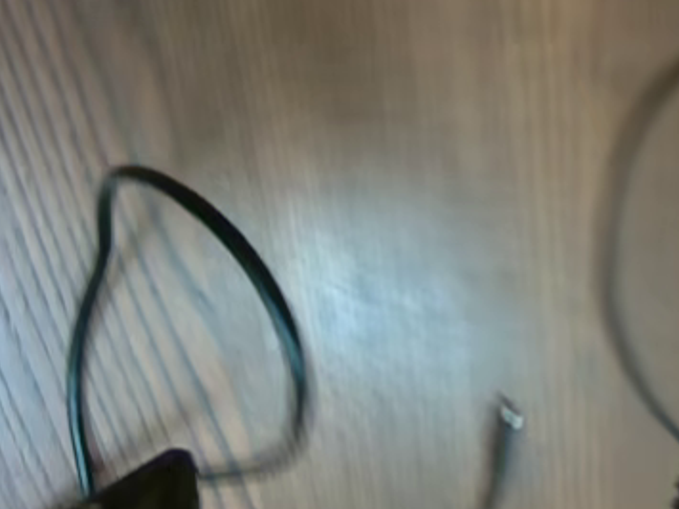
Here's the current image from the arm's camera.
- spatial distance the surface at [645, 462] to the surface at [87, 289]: 0.264 meters.
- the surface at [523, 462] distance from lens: 0.280 meters.
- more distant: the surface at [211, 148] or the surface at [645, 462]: The surface at [645, 462].
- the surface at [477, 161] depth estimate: 0.239 meters.
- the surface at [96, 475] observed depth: 0.255 meters.
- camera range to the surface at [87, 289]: 0.235 meters.
